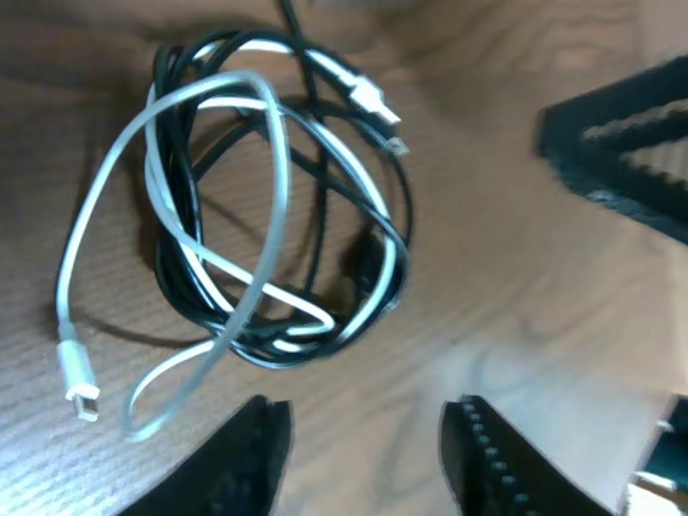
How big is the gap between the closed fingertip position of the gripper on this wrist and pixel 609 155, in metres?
0.10

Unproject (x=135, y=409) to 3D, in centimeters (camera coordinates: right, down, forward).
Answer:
(-7.4, 5.4, 16.9)

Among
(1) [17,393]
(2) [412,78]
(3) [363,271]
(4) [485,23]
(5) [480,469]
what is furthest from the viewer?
(4) [485,23]

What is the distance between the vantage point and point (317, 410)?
222 mm

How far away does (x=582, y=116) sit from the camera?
0.425ft

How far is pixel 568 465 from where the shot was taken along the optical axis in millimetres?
403

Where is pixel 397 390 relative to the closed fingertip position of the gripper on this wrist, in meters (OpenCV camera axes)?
(0.026, 0.040, 0.164)

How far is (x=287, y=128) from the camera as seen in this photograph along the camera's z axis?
0.21 m

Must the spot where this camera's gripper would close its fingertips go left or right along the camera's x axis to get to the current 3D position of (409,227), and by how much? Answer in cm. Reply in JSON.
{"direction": "right", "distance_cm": 3.4}

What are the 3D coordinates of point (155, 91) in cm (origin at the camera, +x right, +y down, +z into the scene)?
(-6.2, -5.5, 15.6)

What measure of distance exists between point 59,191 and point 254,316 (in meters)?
0.08

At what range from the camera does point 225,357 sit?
19.2 cm

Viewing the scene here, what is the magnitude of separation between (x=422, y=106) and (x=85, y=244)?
19.8 cm

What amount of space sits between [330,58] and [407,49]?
0.242 ft

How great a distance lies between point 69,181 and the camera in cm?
15.7

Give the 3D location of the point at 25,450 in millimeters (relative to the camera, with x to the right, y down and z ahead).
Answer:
(-98, 60, 147)

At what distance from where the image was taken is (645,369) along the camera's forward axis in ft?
1.82

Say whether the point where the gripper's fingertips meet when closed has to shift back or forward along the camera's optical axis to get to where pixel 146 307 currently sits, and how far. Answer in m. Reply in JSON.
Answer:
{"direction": "forward", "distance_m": 0.077}

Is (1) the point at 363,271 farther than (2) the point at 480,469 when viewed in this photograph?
Yes

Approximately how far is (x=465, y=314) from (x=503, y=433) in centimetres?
23.5

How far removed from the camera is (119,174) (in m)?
0.17

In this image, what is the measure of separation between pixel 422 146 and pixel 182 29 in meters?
0.15

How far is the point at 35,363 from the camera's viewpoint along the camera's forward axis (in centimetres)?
15.0

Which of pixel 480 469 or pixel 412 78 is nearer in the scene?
pixel 480 469

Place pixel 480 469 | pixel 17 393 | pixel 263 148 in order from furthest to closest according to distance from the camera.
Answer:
1. pixel 263 148
2. pixel 17 393
3. pixel 480 469

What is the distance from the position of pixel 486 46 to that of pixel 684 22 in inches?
15.40

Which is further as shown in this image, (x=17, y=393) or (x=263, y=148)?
(x=263, y=148)
